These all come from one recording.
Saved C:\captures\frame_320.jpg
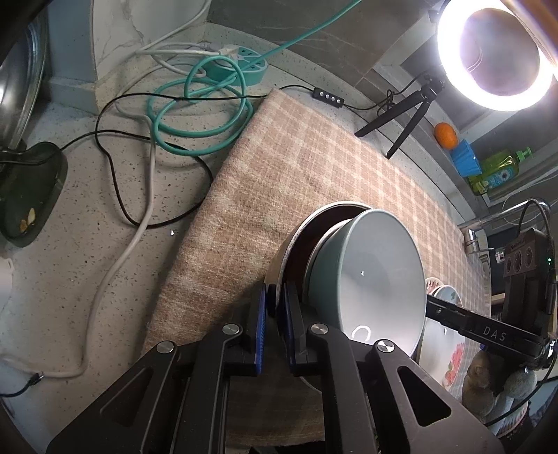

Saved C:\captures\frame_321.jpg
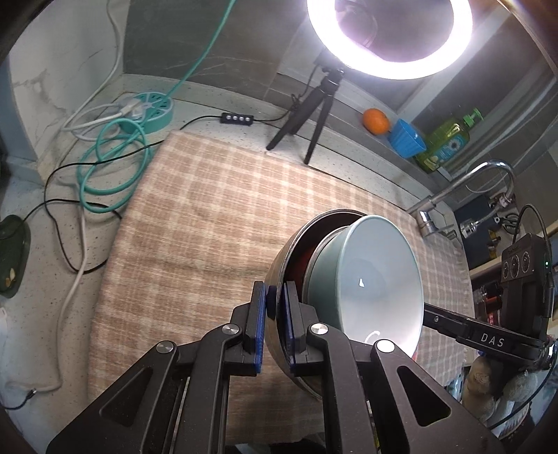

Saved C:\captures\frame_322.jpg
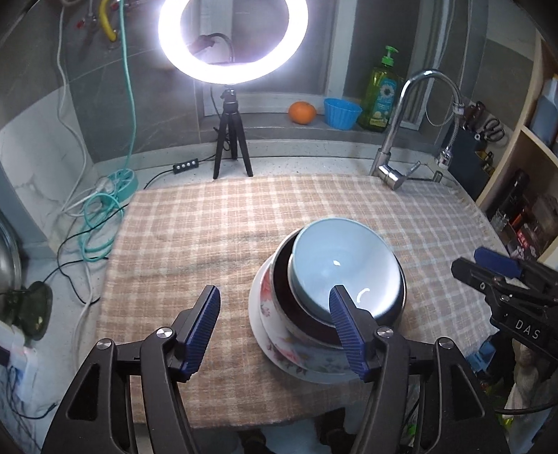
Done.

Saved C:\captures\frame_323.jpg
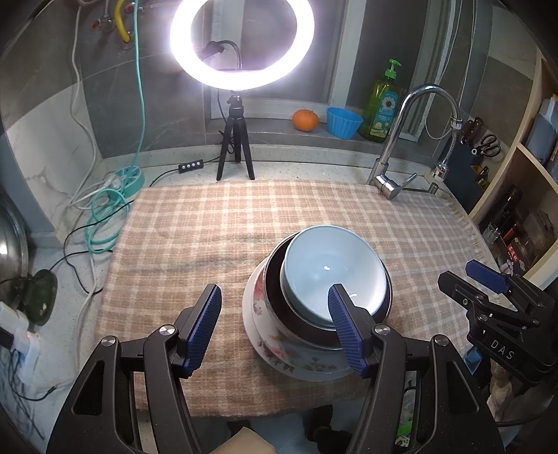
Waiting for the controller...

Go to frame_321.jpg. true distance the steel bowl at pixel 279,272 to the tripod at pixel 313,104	12.9 inches
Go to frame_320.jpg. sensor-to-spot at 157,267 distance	6.9 inches
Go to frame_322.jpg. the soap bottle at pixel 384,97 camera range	19.9 inches
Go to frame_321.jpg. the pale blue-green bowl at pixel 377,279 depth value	5.7 inches
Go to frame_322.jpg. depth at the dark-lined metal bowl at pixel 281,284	7.6 inches
